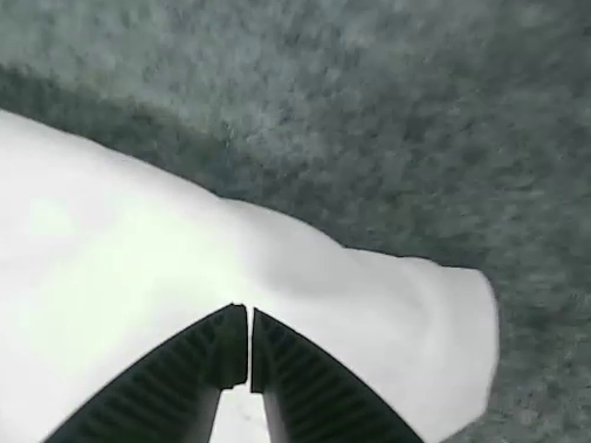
the spot at pixel <499, 237> camera distance = 6.3 inches
the spot at pixel <245, 186> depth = 6.1 inches
camera range to the spot at pixel <88, 88> = 5.7 inches
viewer distance to the spot at pixel <523, 236> = 6.3 inches
